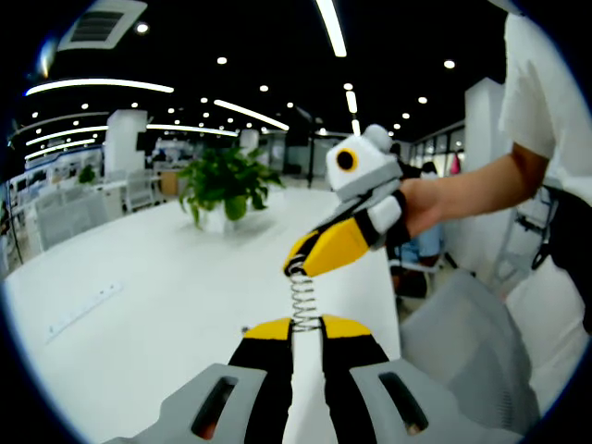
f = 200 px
What's the camera's distance to the spot at pixel [219, 315]? (in cm) Just the number.
Answer:
30.4
the depth at the spot at pixel [244, 262]? (in cm) Just the number.
Answer:
49.3
The spot at pixel [293, 222] and the spot at pixel [271, 137]: which one is nearer to the camera?
Answer:
spot at pixel [293, 222]
